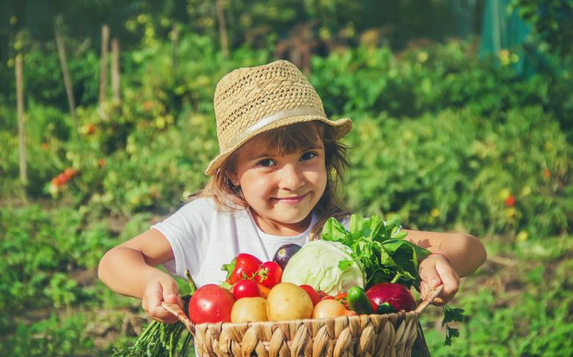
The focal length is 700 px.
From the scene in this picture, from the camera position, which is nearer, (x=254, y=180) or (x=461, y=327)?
(x=254, y=180)

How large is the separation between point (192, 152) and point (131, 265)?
14.1 feet

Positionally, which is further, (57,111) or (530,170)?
(57,111)

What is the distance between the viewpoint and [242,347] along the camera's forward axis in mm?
1814

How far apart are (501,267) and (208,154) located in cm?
279

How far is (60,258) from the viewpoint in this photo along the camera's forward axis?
518 cm

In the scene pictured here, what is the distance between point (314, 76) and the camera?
27.8 feet

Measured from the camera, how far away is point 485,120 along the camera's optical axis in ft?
24.6

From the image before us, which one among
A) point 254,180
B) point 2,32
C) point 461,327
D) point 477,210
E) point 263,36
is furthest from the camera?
point 263,36

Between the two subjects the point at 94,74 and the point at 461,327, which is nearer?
the point at 461,327

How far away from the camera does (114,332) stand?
4156mm

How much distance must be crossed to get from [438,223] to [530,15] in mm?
1817

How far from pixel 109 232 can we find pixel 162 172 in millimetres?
834

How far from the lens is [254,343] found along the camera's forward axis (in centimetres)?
180

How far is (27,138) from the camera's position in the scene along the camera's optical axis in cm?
768

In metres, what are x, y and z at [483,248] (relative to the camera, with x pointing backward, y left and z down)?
(-2.59, -0.73, 0.26)

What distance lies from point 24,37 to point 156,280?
18.1 feet

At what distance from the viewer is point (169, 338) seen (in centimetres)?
230

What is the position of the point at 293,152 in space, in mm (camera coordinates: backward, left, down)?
(-2559, -26, -94)

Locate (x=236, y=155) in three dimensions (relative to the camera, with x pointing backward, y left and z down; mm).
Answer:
(-2732, 196, -92)

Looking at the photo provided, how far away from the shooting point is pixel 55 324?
13.5 ft

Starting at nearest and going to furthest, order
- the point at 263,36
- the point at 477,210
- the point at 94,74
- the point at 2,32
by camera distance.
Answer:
the point at 477,210
the point at 2,32
the point at 94,74
the point at 263,36

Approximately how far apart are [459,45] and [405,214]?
269 inches
